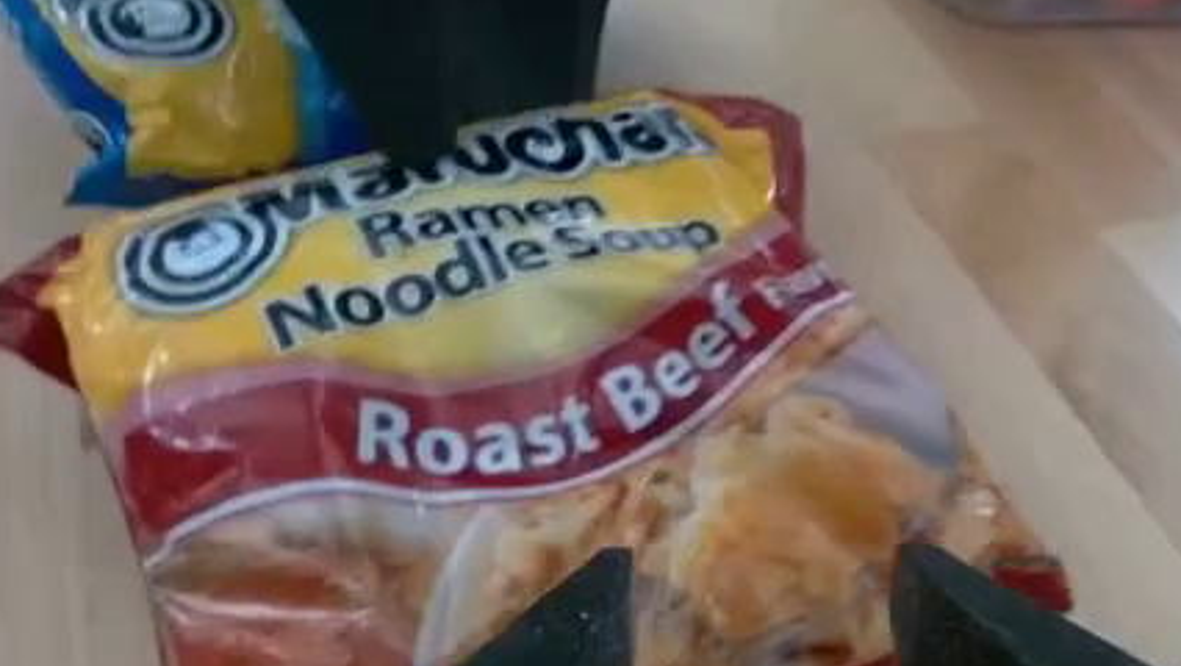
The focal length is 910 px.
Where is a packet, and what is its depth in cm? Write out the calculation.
Location: (467, 370)
Edges: (157, 607), (849, 295)
Span in the image = sqrt((849 - 157)**2 + (607 - 295)**2) = 759 px
Real span ~ 10.3 cm
Distance from the camera = focal length * real span / span in the image = 910 * 10.3 / 759 = 12.3 cm
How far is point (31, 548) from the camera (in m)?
0.13
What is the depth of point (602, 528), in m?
0.12
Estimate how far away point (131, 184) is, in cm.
16.6
